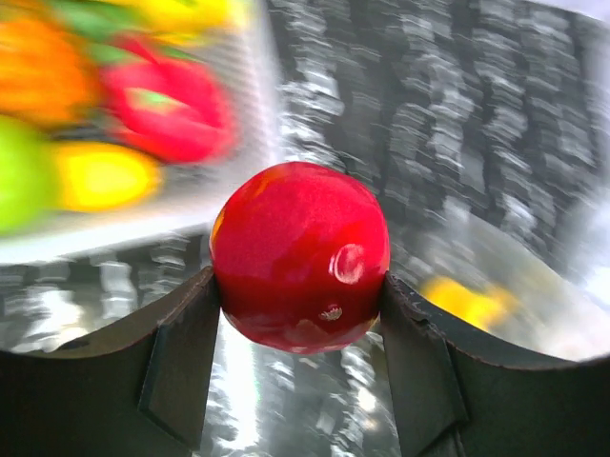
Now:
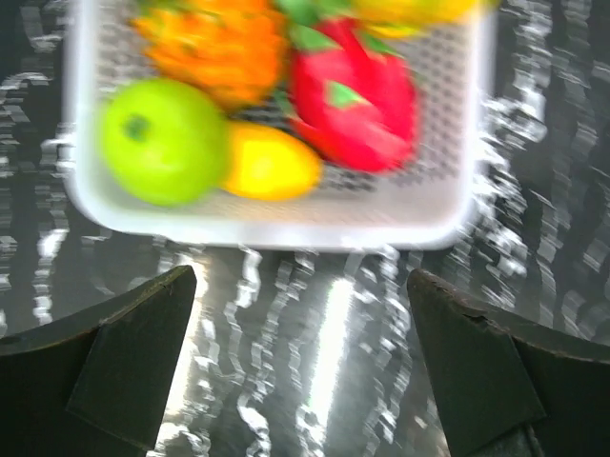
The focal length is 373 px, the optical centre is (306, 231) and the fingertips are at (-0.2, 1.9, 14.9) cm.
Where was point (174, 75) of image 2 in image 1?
out of view
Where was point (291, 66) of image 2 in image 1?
[101, 81]
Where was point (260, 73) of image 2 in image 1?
[70, 92]
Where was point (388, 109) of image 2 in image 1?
[202, 107]
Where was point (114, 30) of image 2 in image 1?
out of view
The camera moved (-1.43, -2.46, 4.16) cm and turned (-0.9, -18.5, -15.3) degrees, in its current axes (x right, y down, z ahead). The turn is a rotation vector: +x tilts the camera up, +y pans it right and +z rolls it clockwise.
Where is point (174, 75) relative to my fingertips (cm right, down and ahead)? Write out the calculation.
Same point in image 1: out of view, so can't triangulate
Depth ≈ 24.6 cm
Right of the camera = (x − centre x) × depth / focal length = (174 − 306) × 24.6 / 373 = -8.7 cm
Down from the camera = (y − centre y) × depth / focal length = (75 − 231) × 24.6 / 373 = -10.3 cm
Offset = (right, down, depth) − fingertips = (-8.7, -10.3, 24.6) − (-0.2, 1.9, 14.9) = (-8.5, -12.2, 9.7) cm
Is that point where the fingertips would close? no
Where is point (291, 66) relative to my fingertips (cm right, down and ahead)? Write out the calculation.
Same point in image 1: (101, 81)
Lens distortion: small, but there's too little parallax to triangulate reliably
Depth ≈ 27.5 cm
Right of the camera = (x − centre x) × depth / focal length = (291 − 306) × 27.5 / 373 = -1.1 cm
Down from the camera = (y − centre y) × depth / focal length = (66 − 231) × 27.5 / 373 = -12.2 cm
Offset = (right, down, depth) − fingertips = (-1.1, -12.2, 27.5) − (-0.2, 1.9, 14.9) = (-0.9, -14.1, 12.6) cm
Is that point where the fingertips would close? no
